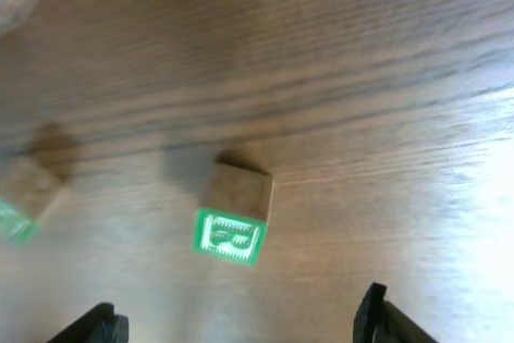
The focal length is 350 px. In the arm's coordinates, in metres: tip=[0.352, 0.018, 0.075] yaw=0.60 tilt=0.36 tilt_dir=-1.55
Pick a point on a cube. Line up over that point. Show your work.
Cube: pixel (235, 207)
Spot straight below the gripper: (258, 156)
Gap right in the picture ≈ -0.007 m
Gap up in the picture ≈ -0.015 m
Picture right, in the arm's axes = (cos(yaw), sin(yaw)) = (cos(0.60), sin(0.60)) = (0.825, 0.565)
Picture up, in the arm's axes = (-sin(yaw), cos(yaw)) = (-0.565, 0.825)
Move = gap right · picture right + gap up · picture up = -0.007 · (0.825, 0.565) + (-0.015) · (-0.565, 0.825) = (0.003, -0.016) m
Target = tip + move = (0.352, 0.018) + (0.003, -0.016) = (0.355, 0.002) m
Distance to move = √(0.003² + (-0.016)²) = 0.016 m
Lined up to begin with (within 0.02 m)? 0.016 < 0.02, so yes
